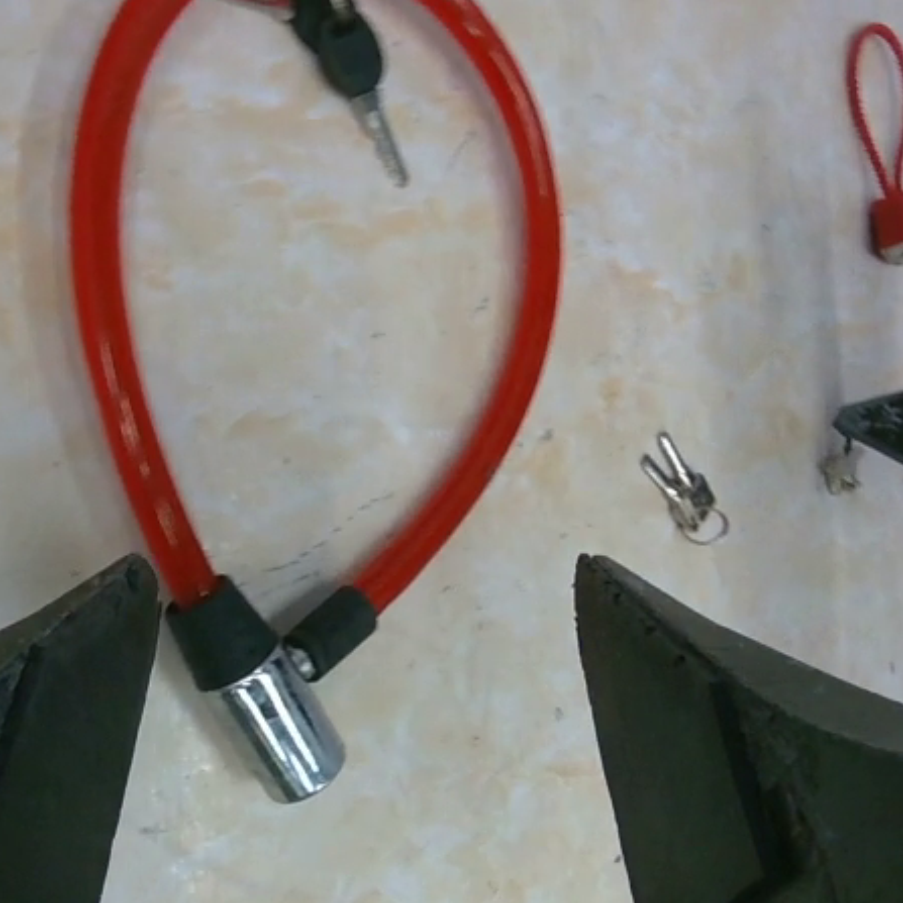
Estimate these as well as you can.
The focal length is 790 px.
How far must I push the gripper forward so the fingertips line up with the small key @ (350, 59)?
~171 mm

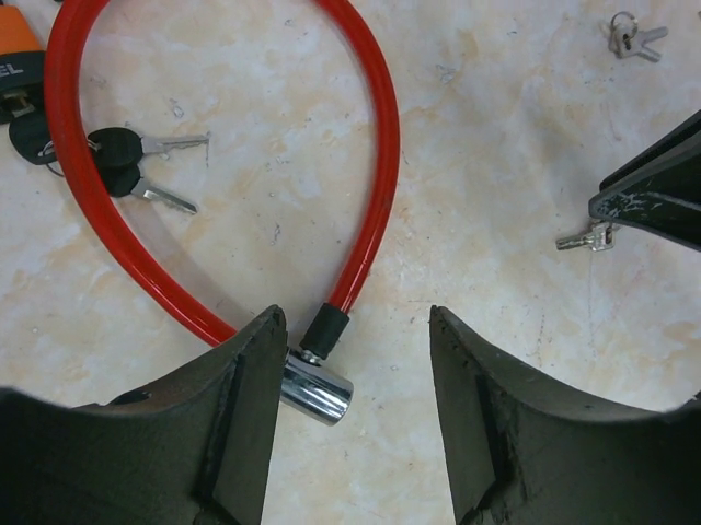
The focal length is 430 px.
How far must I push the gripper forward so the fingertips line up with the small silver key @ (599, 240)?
~110 mm

